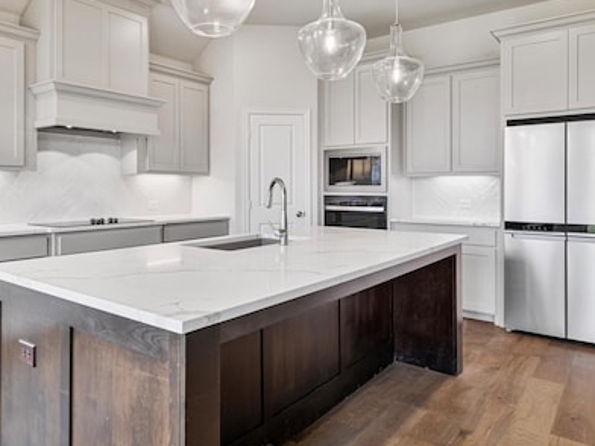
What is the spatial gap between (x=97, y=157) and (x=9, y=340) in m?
2.88

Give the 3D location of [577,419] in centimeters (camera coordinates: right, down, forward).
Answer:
(142, 99, 257)

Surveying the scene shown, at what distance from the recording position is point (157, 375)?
1.29 m

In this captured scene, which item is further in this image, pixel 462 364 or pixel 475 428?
pixel 462 364

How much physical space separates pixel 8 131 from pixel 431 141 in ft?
12.0

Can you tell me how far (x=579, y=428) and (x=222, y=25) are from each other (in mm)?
2560

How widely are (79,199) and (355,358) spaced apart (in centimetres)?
283

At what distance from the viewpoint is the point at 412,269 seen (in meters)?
2.44

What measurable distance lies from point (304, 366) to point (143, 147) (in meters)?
2.90

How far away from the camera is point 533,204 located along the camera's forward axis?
12.6ft

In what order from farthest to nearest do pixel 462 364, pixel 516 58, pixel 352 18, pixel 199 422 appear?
pixel 352 18 > pixel 516 58 > pixel 462 364 > pixel 199 422

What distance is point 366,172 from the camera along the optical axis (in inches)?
190

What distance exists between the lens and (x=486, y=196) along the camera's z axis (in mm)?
4689

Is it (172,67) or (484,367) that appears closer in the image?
(484,367)

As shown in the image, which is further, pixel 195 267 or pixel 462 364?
pixel 462 364

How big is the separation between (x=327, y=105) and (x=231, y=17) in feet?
10.3

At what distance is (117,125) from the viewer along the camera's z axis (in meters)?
3.96

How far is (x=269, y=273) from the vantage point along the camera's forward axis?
5.79 ft

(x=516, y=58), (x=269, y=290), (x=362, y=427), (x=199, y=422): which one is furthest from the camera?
(x=516, y=58)

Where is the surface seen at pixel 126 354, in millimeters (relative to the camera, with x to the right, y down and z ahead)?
(-485, 367, 1365)

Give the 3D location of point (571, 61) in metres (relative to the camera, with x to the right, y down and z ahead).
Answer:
(2.13, -1.27, 3.69)

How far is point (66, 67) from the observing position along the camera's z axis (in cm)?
356

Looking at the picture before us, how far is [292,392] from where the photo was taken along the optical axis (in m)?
2.36
